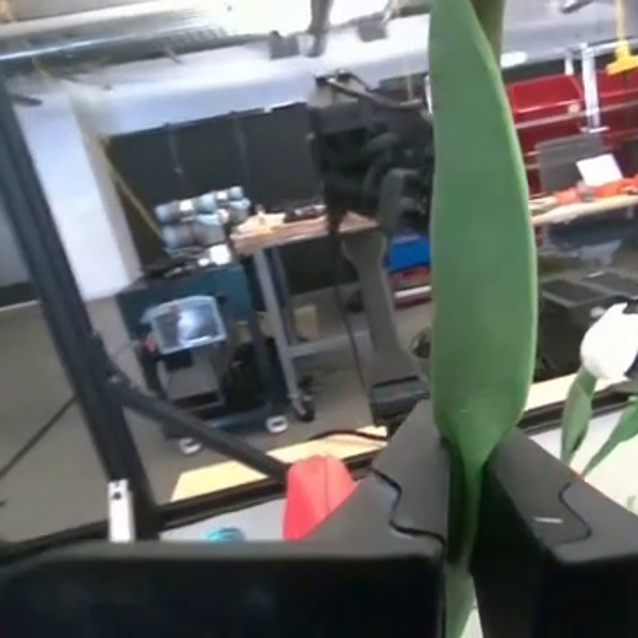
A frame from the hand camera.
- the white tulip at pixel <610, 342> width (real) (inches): 1.3
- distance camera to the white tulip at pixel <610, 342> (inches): 13.5
